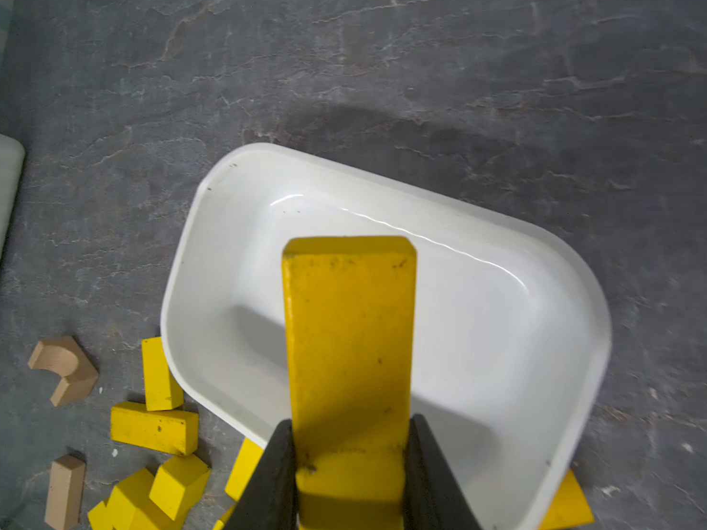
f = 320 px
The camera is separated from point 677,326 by 19 cm.
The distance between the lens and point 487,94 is 23 cm.
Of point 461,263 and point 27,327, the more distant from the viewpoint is point 27,327.
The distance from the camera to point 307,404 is 8 cm.
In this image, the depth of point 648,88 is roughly 20 cm.
